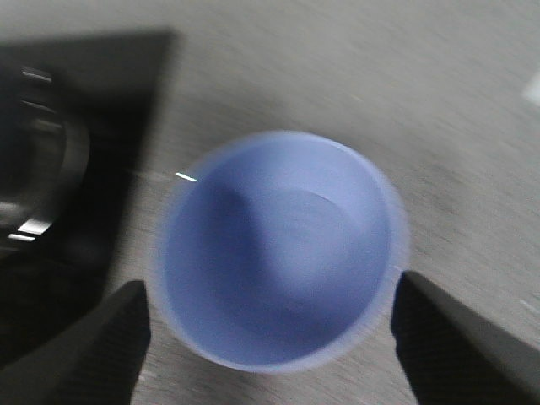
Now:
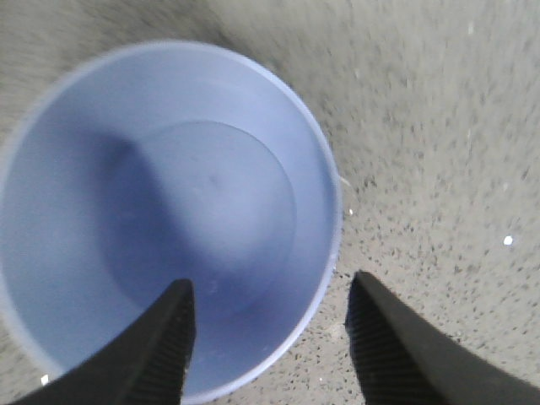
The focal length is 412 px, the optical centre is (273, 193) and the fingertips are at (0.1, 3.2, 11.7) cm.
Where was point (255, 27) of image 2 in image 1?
[338, 131]
